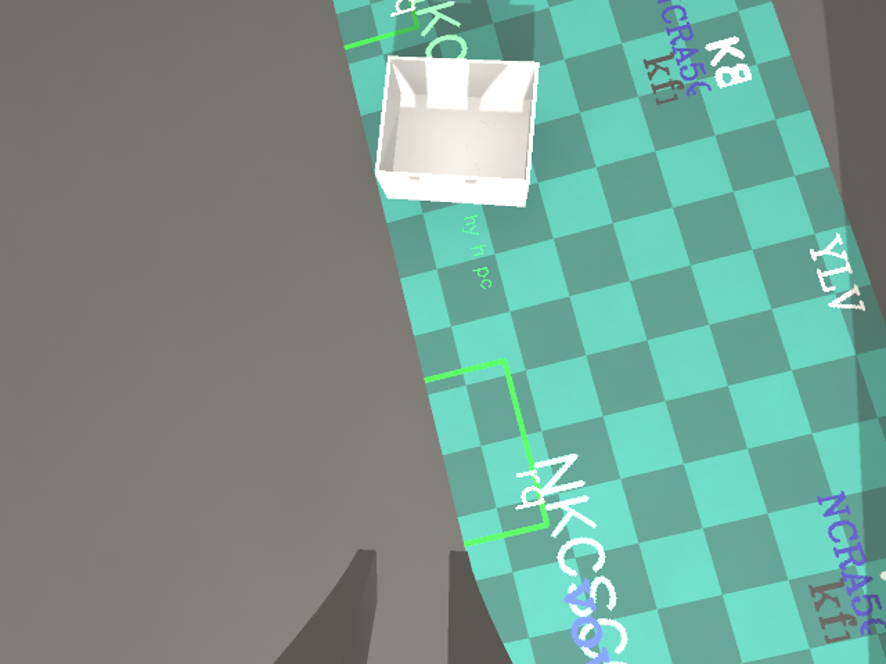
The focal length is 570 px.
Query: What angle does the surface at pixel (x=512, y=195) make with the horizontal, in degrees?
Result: 90
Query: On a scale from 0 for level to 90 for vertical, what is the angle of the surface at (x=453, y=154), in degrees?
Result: 0
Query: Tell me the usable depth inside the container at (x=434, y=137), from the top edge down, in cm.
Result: 3.0
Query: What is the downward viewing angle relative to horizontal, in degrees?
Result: 82
